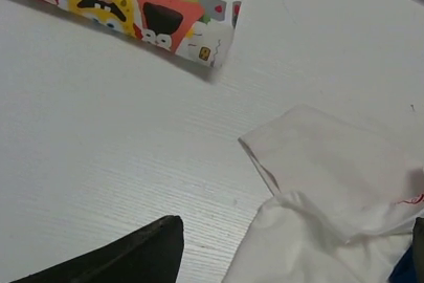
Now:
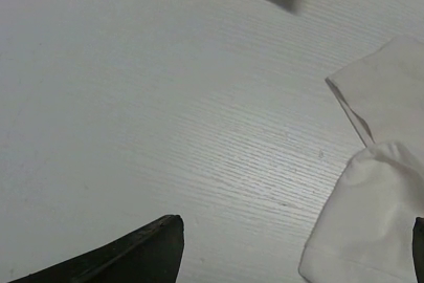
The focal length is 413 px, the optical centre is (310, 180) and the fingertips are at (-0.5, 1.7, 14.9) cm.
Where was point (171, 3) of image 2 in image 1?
[98, 72]
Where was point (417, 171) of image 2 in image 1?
[316, 215]
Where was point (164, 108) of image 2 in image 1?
[91, 163]
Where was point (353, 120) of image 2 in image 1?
[262, 173]
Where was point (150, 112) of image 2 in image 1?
[77, 167]
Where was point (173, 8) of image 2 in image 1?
[100, 76]
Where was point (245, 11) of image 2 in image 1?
[167, 80]
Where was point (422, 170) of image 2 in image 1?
[320, 214]
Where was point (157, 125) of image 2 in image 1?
[84, 178]
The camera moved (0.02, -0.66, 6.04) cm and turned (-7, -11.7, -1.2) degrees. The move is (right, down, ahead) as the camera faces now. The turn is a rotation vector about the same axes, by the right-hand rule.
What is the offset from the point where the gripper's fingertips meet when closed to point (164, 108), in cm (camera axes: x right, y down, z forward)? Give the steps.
In image 1: (91, 163)
Lens distortion: small, but there's too little parallax to triangulate reliably
Depth ~ 31.6 cm
Right of the camera = (x - centre x) * depth / focal length = (164 - 310) * 31.6 / 413 = -11.2 cm
Down from the camera = (y - centre y) * depth / focal length = (108 - 180) * 31.6 / 413 = -5.5 cm
Offset = (right, down, depth) - fingertips = (-11.2, -5.5, 31.6) - (-0.5, 1.7, 14.9) = (-10.7, -7.2, 16.7) cm
Between the fingers? no
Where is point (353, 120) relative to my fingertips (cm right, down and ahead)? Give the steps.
In image 1: (262, 173)
Lens distortion: small
With the camera's turn undone = (262, 173) rotated by (7, 11.7, 1.2) degrees = (347, 122)
Disparity in x = 347 - 353 = -6 px, too small to triangulate
Depth ~ 34.7 cm
Right of the camera = (x - centre x) * depth / focal length = (353 - 310) * 34.7 / 413 = 3.6 cm
Down from the camera = (y - centre y) * depth / focal length = (120 - 180) * 34.7 / 413 = -5.0 cm
Offset = (right, down, depth) - fingertips = (3.6, -5.0, 34.7) - (-0.5, 1.7, 14.9) = (4.1, -6.7, 19.8) cm
Between the fingers? no
